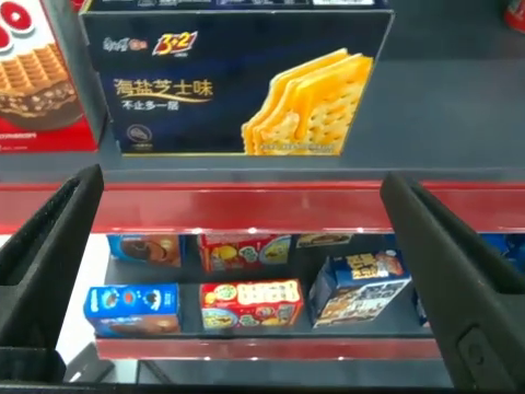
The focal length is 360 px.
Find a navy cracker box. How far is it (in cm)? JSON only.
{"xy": [233, 76], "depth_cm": 16.6}
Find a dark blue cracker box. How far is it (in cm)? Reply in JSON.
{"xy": [129, 310], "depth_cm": 44.5}
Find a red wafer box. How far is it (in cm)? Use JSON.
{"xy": [18, 99], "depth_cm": 18.8}
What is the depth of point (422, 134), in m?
0.226
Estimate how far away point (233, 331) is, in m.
0.487
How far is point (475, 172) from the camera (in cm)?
20.6
